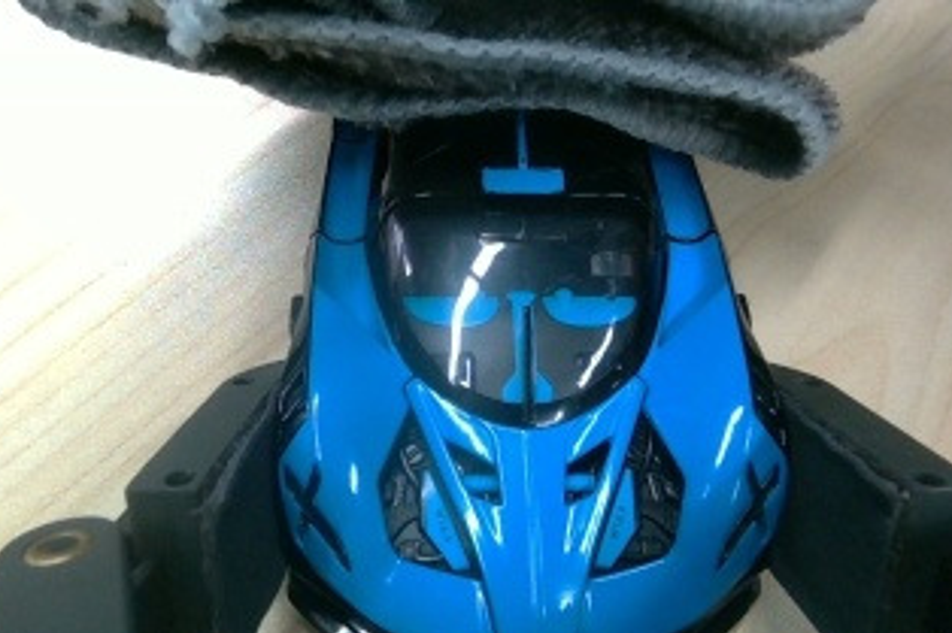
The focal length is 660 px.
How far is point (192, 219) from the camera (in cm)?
13.6
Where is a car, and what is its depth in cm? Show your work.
Pixel: (535, 431)
Endpoints: (277, 410), (777, 410)
Apparent size = 777 - 277 = 500 px
Physical size: about 6.1 cm
Depth = focal length * physical size / apparent size = 660 * 6.1 / 500 = 8.1 cm
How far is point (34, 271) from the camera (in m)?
0.129
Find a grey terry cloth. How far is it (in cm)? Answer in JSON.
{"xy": [671, 68], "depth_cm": 8.2}
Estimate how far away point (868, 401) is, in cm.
11.5
